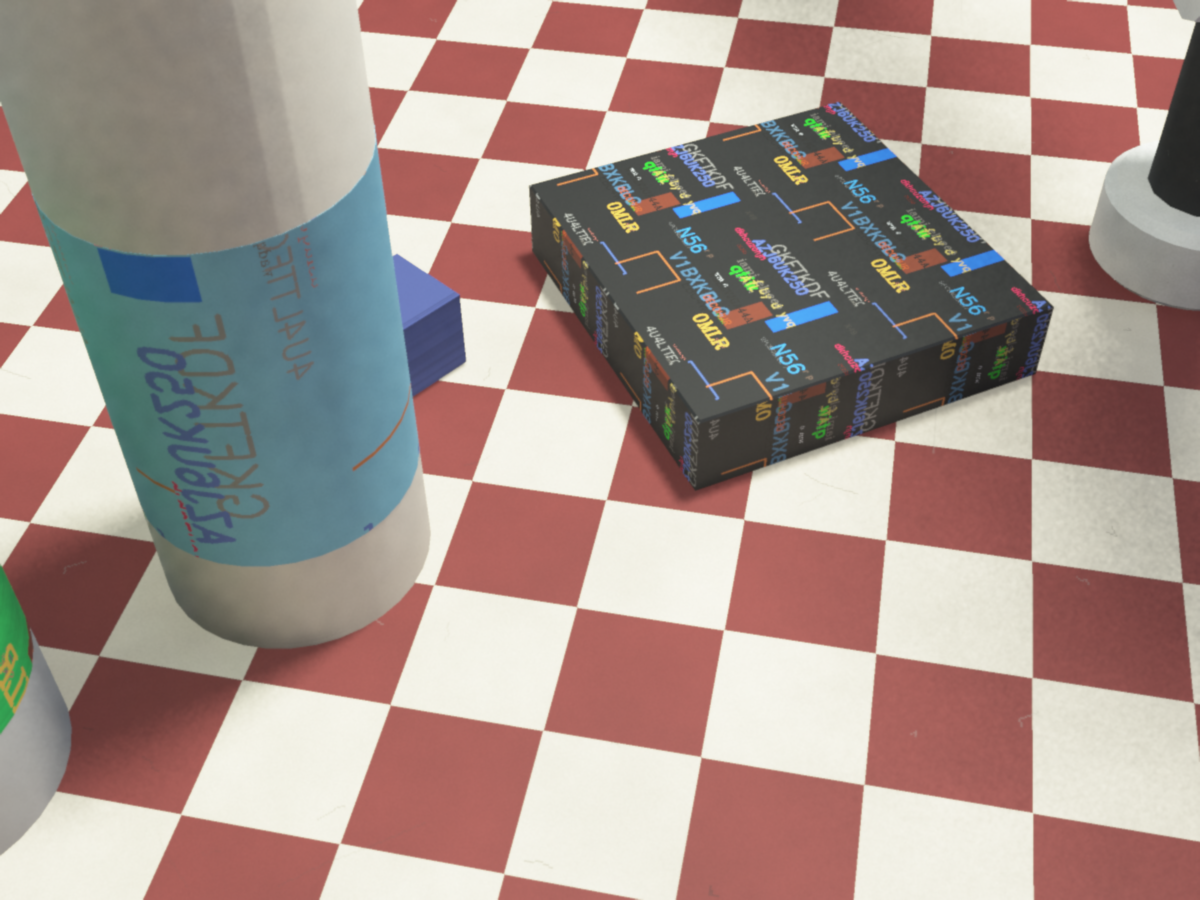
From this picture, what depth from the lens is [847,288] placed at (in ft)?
1.727

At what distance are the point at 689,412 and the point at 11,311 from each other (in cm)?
28.0

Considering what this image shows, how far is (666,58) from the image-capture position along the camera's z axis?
0.703 meters

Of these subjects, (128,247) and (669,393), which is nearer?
(128,247)

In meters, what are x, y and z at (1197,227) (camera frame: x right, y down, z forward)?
(0.224, -0.083, 0.548)

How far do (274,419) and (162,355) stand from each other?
0.113ft

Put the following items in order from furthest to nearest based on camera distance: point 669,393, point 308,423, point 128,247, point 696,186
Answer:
point 696,186 > point 669,393 > point 308,423 > point 128,247

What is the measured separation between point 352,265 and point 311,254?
1.7cm

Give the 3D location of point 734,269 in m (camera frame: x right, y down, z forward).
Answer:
(0.049, -0.066, 0.535)

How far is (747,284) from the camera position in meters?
0.529

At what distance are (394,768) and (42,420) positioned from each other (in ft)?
0.673

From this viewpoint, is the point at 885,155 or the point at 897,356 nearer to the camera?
the point at 897,356

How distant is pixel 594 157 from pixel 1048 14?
0.842ft

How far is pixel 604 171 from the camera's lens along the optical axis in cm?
57.9

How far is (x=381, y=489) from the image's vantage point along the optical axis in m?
0.434

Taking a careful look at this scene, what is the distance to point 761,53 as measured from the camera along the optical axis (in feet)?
2.314

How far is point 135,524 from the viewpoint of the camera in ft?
1.626

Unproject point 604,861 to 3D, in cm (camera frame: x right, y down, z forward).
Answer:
(0.1, 11.4, 40.6)

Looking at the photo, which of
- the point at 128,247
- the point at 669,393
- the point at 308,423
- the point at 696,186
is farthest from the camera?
the point at 696,186

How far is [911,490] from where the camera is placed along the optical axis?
50.3 cm

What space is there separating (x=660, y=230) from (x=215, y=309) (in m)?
0.230

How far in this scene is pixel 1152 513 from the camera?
19.45 inches

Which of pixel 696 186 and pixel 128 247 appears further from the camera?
pixel 696 186
